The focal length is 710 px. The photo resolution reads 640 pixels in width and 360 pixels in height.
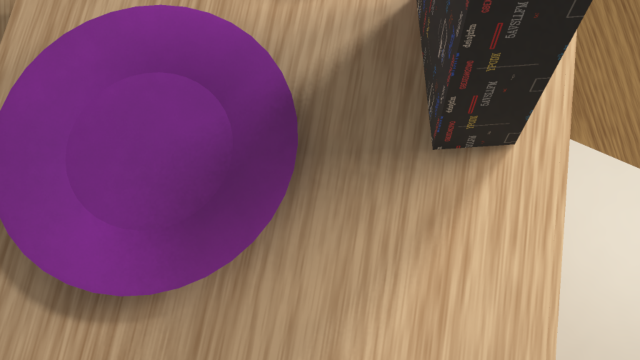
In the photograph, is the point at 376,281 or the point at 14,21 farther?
the point at 14,21

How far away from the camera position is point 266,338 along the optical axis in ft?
1.023

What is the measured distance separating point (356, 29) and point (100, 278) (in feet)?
0.562

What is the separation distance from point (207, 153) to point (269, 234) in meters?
0.049

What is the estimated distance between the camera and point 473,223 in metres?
0.323

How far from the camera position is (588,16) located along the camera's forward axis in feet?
5.550

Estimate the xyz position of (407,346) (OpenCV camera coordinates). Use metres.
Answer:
(0.038, 0.072, 0.307)

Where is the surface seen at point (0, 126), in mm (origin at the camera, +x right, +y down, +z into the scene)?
(-151, -25, 337)

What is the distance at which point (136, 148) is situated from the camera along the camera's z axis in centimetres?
34.0

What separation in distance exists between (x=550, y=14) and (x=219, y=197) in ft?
0.551

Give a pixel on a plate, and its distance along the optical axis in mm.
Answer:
(145,150), 340 mm

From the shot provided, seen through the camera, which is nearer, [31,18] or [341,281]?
[341,281]

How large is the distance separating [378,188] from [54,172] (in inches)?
6.02

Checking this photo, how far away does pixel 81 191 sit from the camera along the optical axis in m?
0.335

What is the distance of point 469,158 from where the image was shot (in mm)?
333

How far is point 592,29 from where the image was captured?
1680mm

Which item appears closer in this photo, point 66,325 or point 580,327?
point 66,325

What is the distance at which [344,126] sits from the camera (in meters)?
0.342
